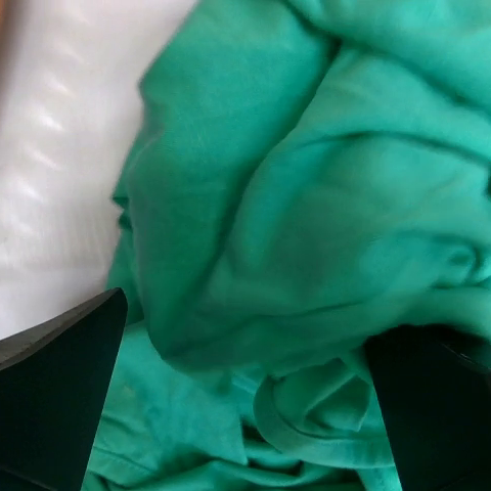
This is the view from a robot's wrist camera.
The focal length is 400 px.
Question: Is the green garment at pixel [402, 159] rightward of where the gripper currently is? (Y/N)
Answer: Y.

Question: Give the depth of the green garment relative to the camera.
Answer: About 9.9 centimeters.

